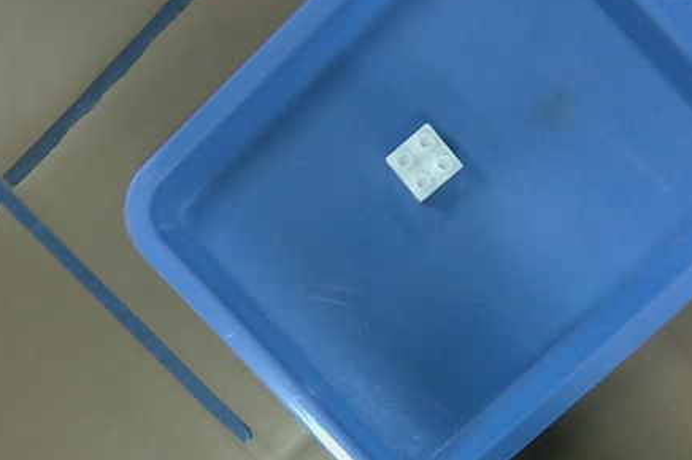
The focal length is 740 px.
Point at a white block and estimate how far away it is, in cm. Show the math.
Pixel: (422, 162)
Endpoints: (405, 139), (442, 184)
Apparent size = √((442 − 405)² + (184 − 139)²) = 58 px
Physical size ≈ 3.3 cm
Depth = focal length × physical size ÷ apparent size = 740 × 3.3 ÷ 58 = 42.1 cm
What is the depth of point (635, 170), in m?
0.437
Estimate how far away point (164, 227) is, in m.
0.427
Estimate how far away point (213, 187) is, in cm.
44.5
